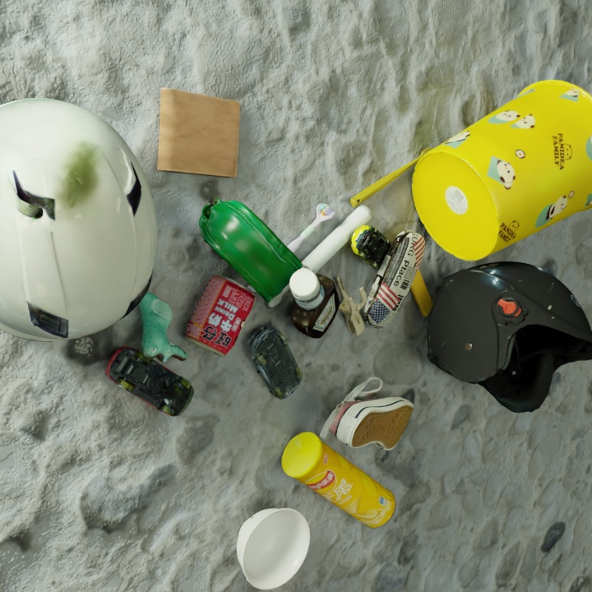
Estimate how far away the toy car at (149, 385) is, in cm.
94.7
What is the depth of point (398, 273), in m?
1.157
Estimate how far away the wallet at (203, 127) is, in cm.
95.4
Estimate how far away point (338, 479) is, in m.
1.129
